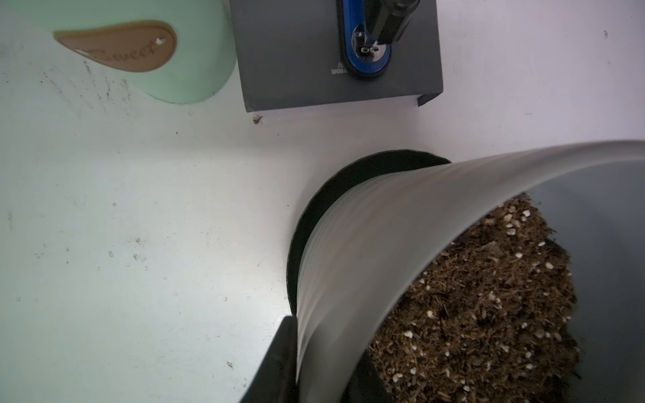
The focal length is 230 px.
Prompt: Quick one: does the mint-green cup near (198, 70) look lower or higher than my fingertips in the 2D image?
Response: higher

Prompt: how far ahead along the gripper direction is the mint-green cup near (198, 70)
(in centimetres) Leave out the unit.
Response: 13.5

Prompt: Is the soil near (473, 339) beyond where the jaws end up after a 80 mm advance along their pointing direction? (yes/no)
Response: no

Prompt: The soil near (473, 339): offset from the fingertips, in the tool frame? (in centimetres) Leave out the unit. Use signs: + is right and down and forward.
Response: [10.9, 6.6, 3.7]

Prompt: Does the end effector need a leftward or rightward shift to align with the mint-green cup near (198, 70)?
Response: left

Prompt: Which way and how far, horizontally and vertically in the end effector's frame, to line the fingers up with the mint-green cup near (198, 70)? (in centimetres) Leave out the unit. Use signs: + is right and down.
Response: [-9.3, -9.2]

